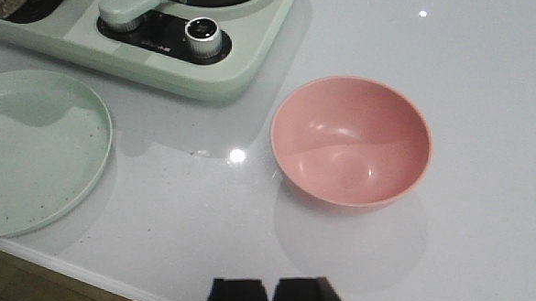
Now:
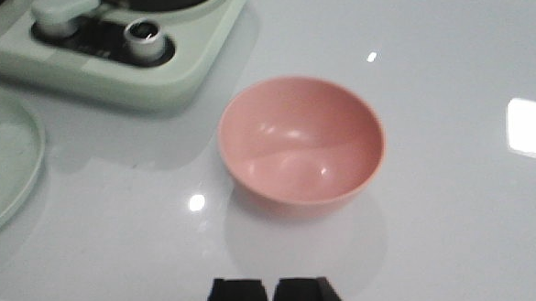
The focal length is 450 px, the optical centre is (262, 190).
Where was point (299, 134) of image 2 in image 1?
[348, 131]
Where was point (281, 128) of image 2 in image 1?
[330, 125]
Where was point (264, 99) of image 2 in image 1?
[315, 97]
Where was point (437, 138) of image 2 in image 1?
[483, 136]
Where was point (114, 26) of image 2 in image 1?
[174, 19]
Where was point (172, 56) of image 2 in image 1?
[228, 52]
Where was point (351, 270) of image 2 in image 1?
[389, 264]
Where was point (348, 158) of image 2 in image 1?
[393, 158]
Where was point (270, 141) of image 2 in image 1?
[319, 136]
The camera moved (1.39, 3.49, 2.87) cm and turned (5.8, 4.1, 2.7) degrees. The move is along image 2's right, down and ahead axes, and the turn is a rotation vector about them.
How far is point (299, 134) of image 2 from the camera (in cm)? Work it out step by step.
In image 1: (348, 131)
Lens distortion: small
Corrected for the turn = (348, 131) rotated by (-5.8, -4.1, -2.7) degrees = (313, 174)
Parallax in y = 174 - 134 = 40 px
Pixels from centre = 174 - 190 = -16 px
Depth = (focal length * move down - pixels from centre * move ahead) / parallax = (450 * 3.49 - (-16) * 2.87) / 40 = (1570.5 - (-45.92)) / 40 = 1616.42 / 40 = 40.4 cm
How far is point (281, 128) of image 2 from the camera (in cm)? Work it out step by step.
In image 1: (330, 125)
Lens distortion: small
Corrected for the turn = (330, 125) rotated by (-5.8, -4.1, -2.7) degrees = (295, 169)
Parallax in y = 169 - 128 = 41 px
Pixels from centre = 169 - 190 = -21 px
Depth = (focal length * move down - pixels from centre * move ahead) / parallax = (450 * 3.49 - (-21) * 2.87) / 41 = (1570.5 - (-60.27)) / 41 = 1630.77 / 41 = 39.8 cm
